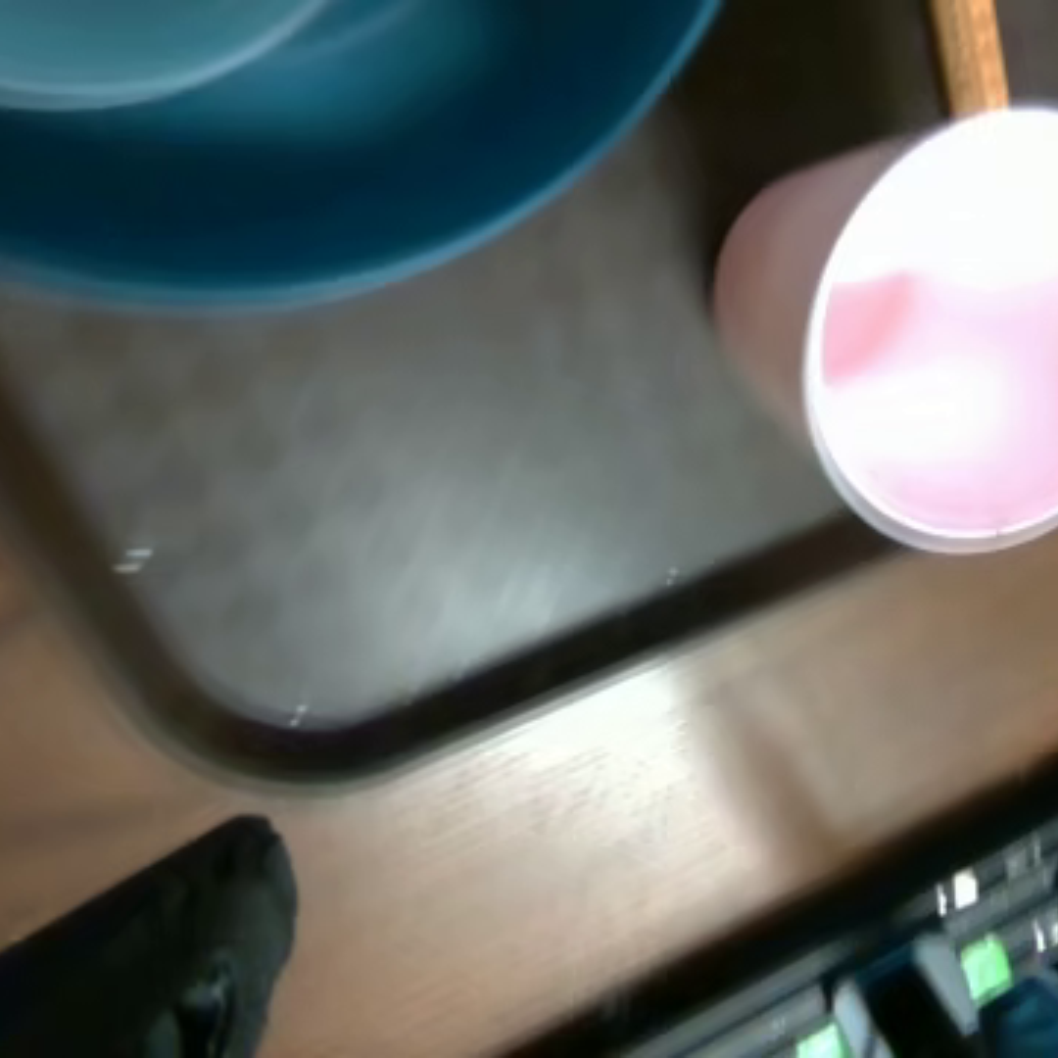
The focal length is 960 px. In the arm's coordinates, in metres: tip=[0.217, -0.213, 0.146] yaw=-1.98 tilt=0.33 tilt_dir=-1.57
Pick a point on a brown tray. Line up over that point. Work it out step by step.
Brown tray: at (389, 504)
Spot straight below the gripper: (481, 470)
Offset right in the image ≈ -0.022 m
Offset up in the image ≈ -0.006 m
Image right, in the arm's axes = (cos(yaw), sin(yaw)) = (cos(-1.98), sin(-1.98)) = (-0.398, -0.917)
Image up, in the arm's axes = (-sin(yaw), cos(yaw)) = (0.917, -0.398)
Move = offset right × image right + offset up × image up = -0.022 × (-0.398, -0.917) + (-0.006) × (0.917, -0.398) = (0.003, 0.023) m
New position = tip + move = (0.217, -0.213) + (0.003, 0.023) = (0.220, -0.190) m
Distance to move = √(0.003² + 0.023²) = 0.023 m
Lined up to begin with (within 0.02 m)? 0.023 ≥ 0.02, so no
